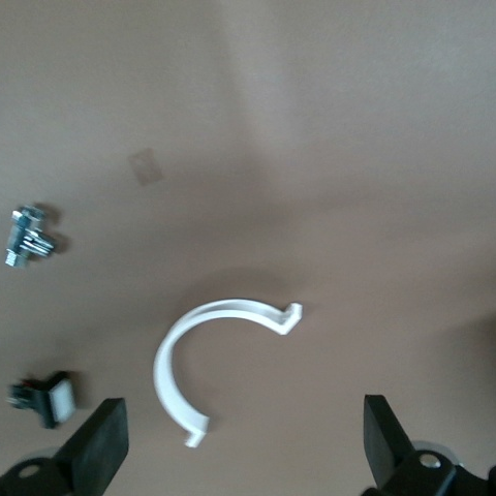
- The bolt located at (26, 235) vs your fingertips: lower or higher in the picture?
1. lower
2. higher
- 2.
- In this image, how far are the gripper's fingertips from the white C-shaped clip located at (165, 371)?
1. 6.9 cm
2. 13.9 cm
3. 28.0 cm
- 3.
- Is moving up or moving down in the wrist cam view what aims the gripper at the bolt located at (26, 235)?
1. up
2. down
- 1.
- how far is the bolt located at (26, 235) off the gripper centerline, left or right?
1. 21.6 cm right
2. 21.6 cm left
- 2.
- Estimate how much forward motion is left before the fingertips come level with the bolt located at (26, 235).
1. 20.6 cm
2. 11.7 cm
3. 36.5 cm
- 1.
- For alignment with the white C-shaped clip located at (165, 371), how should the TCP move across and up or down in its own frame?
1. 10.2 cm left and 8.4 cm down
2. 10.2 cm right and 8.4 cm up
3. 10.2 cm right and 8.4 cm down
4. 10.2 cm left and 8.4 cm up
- 1.
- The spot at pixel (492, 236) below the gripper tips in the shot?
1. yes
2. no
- 2.
